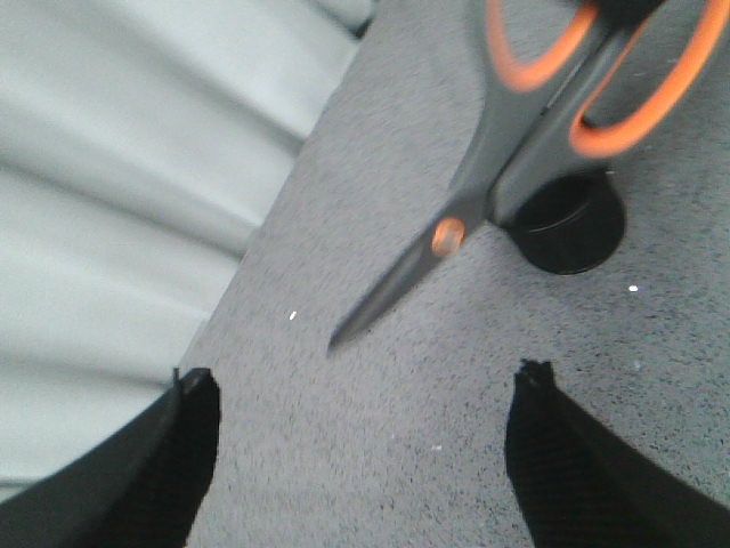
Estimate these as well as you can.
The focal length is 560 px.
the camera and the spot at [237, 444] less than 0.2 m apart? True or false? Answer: false
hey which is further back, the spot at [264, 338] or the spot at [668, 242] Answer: the spot at [264, 338]
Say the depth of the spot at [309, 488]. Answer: approx. 0.469 m
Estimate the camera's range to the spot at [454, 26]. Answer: approx. 0.572 m
